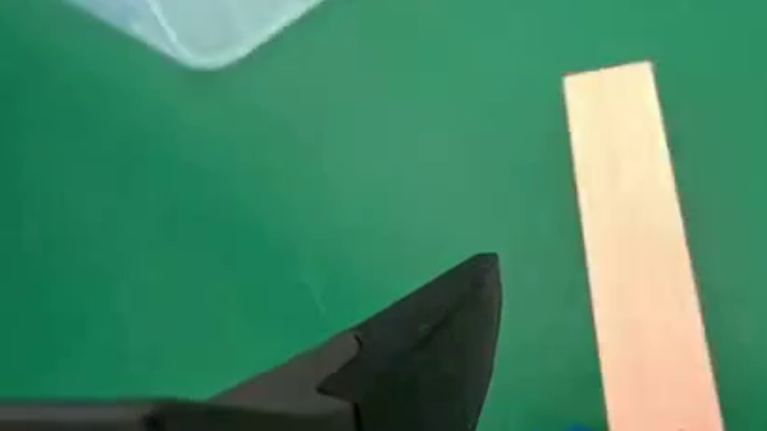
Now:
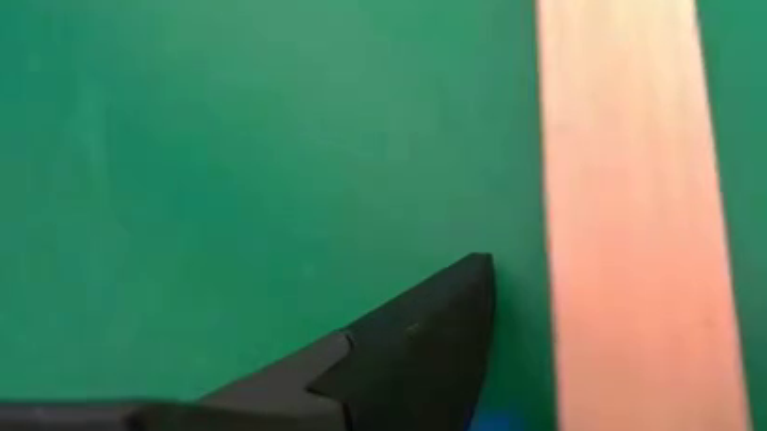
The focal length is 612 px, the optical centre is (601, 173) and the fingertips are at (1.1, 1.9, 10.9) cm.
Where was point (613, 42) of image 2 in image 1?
[622, 188]
